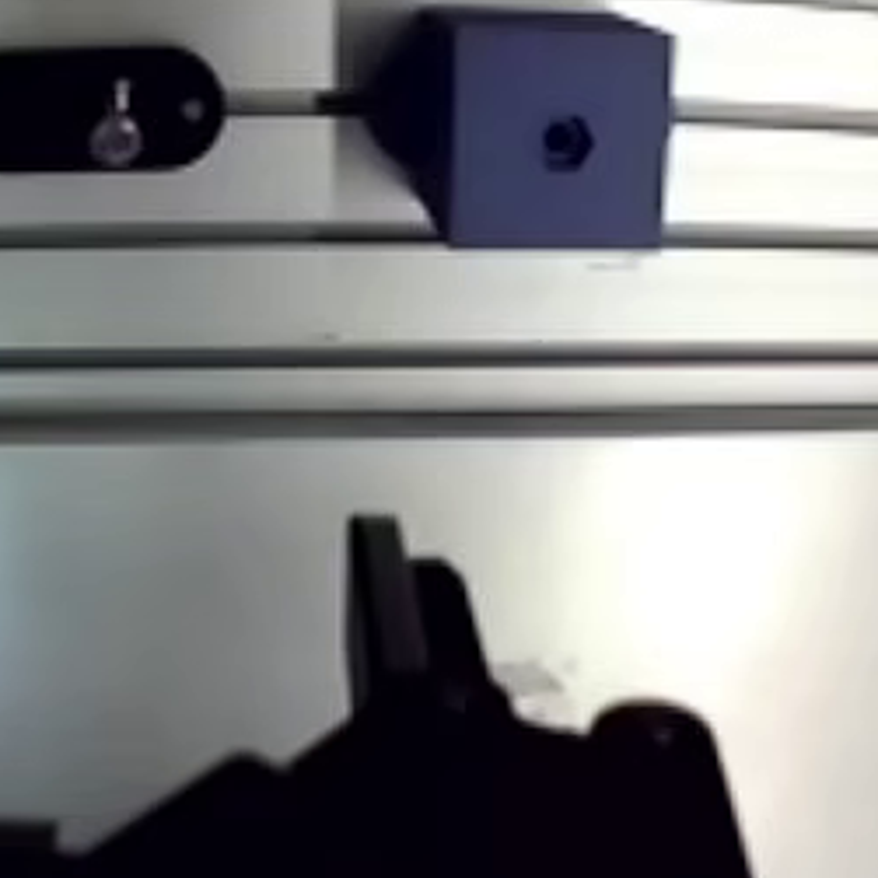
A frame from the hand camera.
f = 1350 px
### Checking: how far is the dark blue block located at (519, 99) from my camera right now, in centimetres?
42.3 centimetres

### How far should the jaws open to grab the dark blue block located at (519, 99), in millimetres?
77 millimetres

